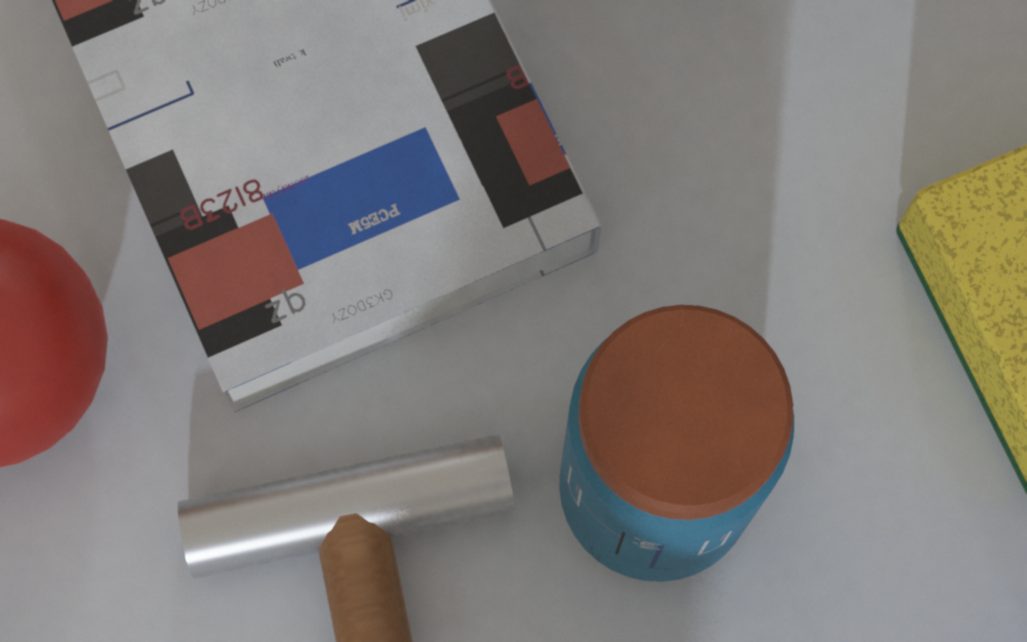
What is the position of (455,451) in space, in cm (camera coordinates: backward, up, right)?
(-72.3, -4.4, -1.9)

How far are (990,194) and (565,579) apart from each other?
0.637 ft

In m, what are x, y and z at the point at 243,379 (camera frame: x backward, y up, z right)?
(-0.720, -0.019, -0.090)

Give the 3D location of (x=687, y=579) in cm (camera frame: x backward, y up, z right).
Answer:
(-73.6, -8.8, 5.9)

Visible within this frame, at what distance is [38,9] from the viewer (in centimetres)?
78.7

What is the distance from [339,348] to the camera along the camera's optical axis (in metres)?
0.74

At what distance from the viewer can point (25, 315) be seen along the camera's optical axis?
0.68 metres

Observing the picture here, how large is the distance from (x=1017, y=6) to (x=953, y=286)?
12.6cm

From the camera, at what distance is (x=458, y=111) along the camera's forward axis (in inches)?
29.29

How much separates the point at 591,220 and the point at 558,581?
12.3 cm

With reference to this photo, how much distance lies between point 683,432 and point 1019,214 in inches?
7.04

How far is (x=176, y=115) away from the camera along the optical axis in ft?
2.44

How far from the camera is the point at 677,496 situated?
0.61m

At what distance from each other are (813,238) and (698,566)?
132 millimetres

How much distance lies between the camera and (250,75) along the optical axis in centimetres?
74.7

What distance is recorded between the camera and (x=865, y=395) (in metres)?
0.75

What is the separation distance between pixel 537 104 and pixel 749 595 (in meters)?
0.18

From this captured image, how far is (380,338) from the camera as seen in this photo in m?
0.75
